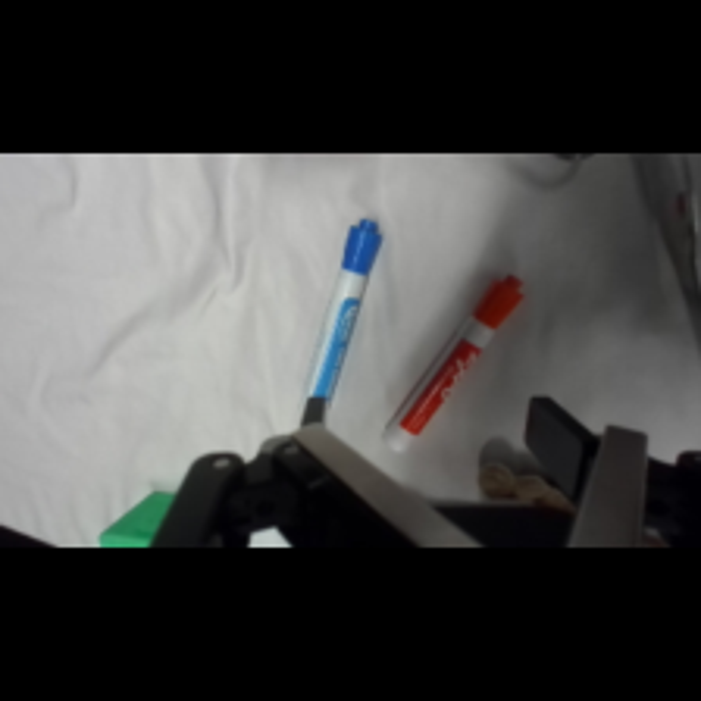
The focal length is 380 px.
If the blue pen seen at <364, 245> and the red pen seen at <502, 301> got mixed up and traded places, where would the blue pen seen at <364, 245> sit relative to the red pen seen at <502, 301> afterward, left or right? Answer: right
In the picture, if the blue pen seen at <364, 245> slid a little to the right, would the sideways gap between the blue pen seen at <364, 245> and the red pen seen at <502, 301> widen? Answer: no
